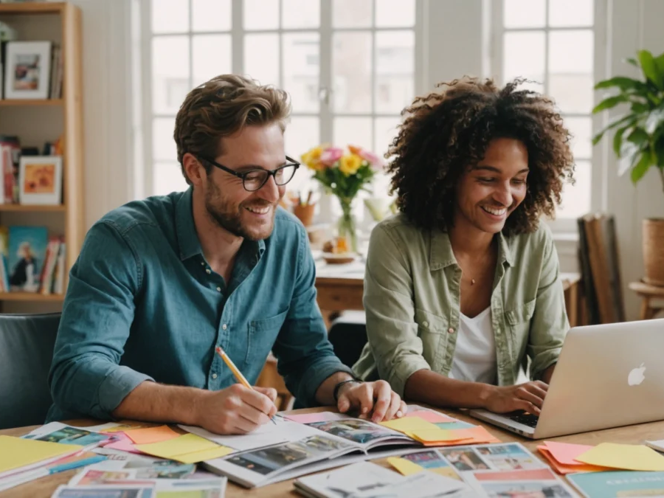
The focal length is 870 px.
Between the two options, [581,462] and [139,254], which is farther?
[139,254]

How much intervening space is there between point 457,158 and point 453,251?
0.22 meters

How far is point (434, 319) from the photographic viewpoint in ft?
6.47

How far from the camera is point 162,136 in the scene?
4.87 m

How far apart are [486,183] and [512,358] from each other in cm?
41

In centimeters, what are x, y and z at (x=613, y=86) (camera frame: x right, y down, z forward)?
(134, -77, 414)

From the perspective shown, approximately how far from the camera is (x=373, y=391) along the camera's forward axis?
157cm

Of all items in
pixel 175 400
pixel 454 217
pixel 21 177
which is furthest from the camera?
pixel 21 177

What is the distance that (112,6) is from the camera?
15.2 ft

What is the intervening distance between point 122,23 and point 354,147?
170 centimetres

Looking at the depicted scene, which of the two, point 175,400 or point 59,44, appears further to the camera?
point 59,44

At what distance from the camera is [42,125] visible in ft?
15.5

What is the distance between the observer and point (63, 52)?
4.46 m

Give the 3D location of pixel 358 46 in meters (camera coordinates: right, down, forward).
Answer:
(0.14, -1.08, 4.61)

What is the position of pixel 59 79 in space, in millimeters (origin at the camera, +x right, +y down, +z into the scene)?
(-1423, -886, 4505)

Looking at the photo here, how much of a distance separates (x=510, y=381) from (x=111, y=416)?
93 centimetres

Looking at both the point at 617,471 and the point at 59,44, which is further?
the point at 59,44

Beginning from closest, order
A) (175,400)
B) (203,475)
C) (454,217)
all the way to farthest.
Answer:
(203,475)
(175,400)
(454,217)

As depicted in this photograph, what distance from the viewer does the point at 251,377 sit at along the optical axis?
1906 mm

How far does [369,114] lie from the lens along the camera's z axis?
15.2 feet

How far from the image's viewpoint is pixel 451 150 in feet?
6.56

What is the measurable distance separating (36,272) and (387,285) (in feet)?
10.3

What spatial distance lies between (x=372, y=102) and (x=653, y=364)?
332 centimetres
